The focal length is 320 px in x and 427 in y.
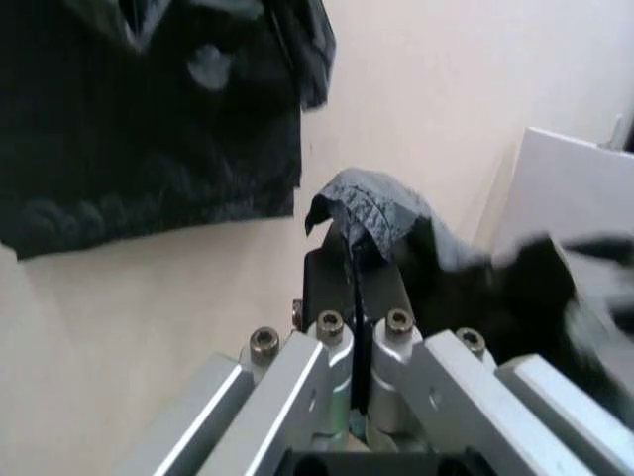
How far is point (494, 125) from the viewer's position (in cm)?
78.8

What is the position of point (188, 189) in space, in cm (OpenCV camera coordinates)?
(-13.9, -4.2, 35.0)

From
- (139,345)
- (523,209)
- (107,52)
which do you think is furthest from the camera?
(523,209)

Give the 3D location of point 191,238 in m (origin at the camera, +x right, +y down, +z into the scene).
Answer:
(-0.165, -0.002, 0.425)

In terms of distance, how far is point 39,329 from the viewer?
0.35 m

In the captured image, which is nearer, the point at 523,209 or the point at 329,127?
the point at 329,127

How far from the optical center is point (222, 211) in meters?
0.38

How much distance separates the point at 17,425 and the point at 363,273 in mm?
475

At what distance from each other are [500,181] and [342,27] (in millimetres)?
668

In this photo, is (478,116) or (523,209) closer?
(478,116)

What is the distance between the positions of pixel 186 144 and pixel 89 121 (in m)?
0.08

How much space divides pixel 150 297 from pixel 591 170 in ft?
3.07

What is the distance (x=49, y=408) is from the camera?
385 millimetres

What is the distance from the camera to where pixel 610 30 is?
101.8cm

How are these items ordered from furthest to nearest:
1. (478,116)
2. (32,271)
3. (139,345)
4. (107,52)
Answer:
1. (478,116)
2. (139,345)
3. (32,271)
4. (107,52)

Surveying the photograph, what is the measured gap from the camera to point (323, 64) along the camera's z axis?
26.6 centimetres

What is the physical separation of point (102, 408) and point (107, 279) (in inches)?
5.82

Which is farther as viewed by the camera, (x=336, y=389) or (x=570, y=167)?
(x=570, y=167)

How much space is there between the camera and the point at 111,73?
0.910ft

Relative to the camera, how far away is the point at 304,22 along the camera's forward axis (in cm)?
25.4

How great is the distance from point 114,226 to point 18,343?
0.16m

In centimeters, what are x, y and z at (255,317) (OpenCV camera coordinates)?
(-10.1, 9.7, 53.7)

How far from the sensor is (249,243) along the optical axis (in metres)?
0.48
